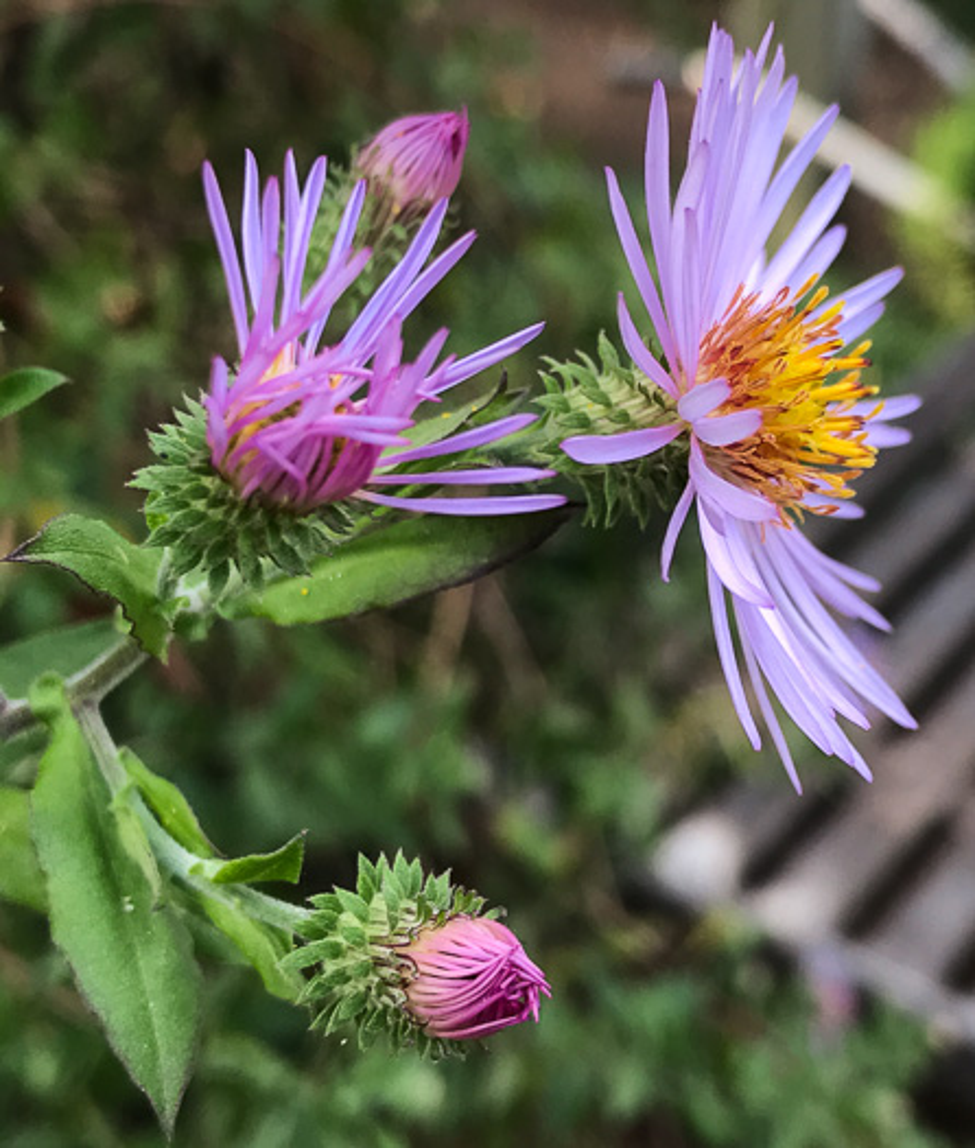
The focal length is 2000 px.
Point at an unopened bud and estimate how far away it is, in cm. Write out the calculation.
Location: (414, 963)
Edge pixels: (309, 932), (549, 993)
Size in the image = √((549 - 309)² + (993 - 932)²) = 248 px
True size ≈ 1.3 cm
Distance = focal length · true size / size in the image = 2000 · 1.3 / 248 = 10.5 cm
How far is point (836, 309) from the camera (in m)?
0.118
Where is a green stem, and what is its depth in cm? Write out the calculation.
Location: (173, 847)
Edge pixels: (75, 707), (291, 932)
Size in the image = √((291 - 75)² + (932 - 707)²) = 312 px
True size ≈ 1.7 cm
Distance = focal length · true size / size in the image = 2000 · 1.7 / 312 = 10.9 cm
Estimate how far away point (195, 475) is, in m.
0.098
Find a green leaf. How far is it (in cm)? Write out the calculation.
Location: (114, 919)
Edge pixels: (36, 687), (171, 1129)
Size in the image = √((171 - 36)² + (1129 - 687)²) = 462 px
True size ≈ 2.4 cm
Distance = focal length · true size / size in the image = 2000 · 2.4 / 462 = 10.4 cm
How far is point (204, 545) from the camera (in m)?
0.099
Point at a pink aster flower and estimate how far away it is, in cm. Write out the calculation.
Location: (759, 396)
Edge pixels: (713, 36), (799, 783)
Size in the image = √((799 - 713)² + (783 - 36)²) = 752 px
True size ≈ 4.2 cm
Distance = focal length · true size / size in the image = 2000 · 4.2 / 752 = 11.2 cm
